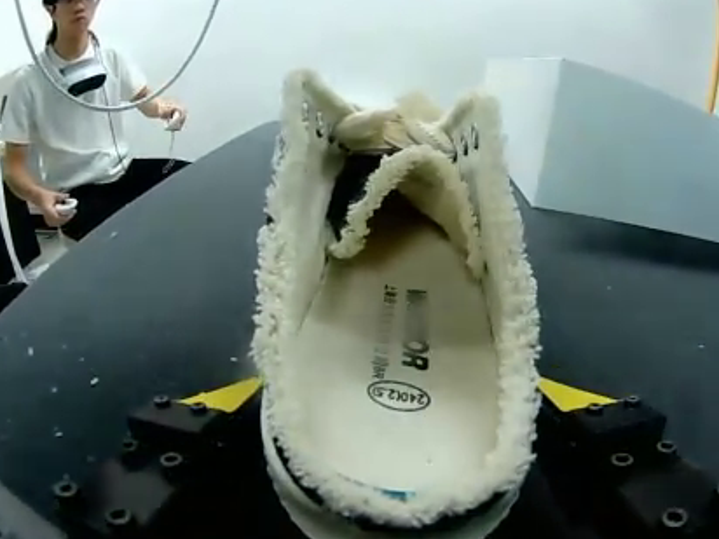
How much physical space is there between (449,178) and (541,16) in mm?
1463

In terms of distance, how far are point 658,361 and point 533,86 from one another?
288 millimetres

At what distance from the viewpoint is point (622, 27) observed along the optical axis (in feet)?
3.159

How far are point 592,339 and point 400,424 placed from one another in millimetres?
125

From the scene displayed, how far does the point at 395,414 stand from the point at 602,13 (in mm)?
1668

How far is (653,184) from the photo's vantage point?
10.40 inches

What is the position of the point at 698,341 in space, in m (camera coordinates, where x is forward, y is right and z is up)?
(0.144, 0.197, -0.046)

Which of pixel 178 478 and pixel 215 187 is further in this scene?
pixel 215 187

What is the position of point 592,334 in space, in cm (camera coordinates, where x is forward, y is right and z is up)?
(15.8, 11.8, -3.5)

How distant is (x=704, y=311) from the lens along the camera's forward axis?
6.60 inches

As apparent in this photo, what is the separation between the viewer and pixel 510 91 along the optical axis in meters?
0.388

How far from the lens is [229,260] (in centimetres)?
20.8

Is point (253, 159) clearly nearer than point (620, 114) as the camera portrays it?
No

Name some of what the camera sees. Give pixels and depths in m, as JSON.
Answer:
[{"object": "insole", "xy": [397, 360], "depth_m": 0.110}]

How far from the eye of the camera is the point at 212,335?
153 mm

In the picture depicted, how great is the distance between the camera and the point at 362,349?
0.376 ft

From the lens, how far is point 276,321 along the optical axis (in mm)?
88
